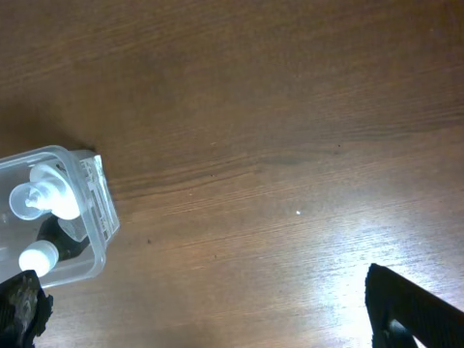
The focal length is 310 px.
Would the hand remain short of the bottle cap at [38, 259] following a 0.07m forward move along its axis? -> Yep.
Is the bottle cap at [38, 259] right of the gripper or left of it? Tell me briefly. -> Left, as far as I can tell.
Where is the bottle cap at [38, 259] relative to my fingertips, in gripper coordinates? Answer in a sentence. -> Move 0.143m to the left, 0.122m down and 0.156m forward.
